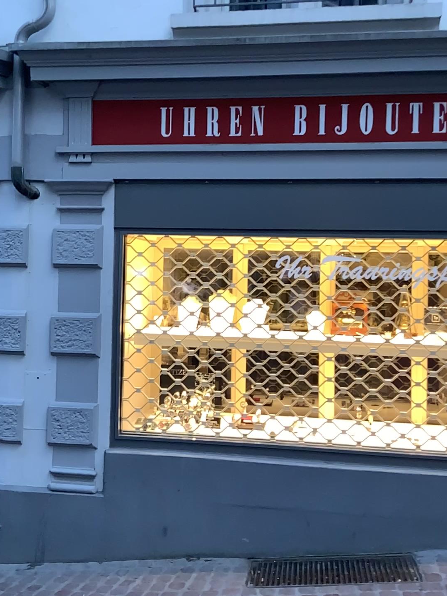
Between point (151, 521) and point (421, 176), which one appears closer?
point (421, 176)

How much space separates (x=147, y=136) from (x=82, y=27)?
0.81 metres

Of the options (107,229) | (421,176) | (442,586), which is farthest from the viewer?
(107,229)

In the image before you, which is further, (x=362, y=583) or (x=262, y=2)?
(x=262, y=2)

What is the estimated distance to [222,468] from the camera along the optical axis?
396cm

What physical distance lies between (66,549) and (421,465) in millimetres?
2148

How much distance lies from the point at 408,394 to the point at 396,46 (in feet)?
6.49

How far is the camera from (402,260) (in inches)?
154

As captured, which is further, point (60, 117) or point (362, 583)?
point (60, 117)

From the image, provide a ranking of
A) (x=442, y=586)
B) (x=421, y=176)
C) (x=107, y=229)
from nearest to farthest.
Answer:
(x=442, y=586) → (x=421, y=176) → (x=107, y=229)

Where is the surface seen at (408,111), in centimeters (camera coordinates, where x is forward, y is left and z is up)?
(374, -106, 106)

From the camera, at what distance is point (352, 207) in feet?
12.6

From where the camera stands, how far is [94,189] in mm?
4007

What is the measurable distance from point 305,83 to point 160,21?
3.20 feet

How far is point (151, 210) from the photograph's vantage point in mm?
4008

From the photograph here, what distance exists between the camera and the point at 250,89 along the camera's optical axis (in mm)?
3804

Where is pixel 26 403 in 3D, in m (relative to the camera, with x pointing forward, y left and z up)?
(4.14, 1.22, -0.65)

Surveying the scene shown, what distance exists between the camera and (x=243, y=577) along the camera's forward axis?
3.67 metres

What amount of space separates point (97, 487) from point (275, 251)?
1772 mm

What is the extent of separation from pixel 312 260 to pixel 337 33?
129cm

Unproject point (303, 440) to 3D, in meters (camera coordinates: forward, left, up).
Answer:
(4.01, -0.47, -0.84)

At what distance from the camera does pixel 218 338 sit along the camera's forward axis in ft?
13.4

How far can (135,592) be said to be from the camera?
11.7 feet
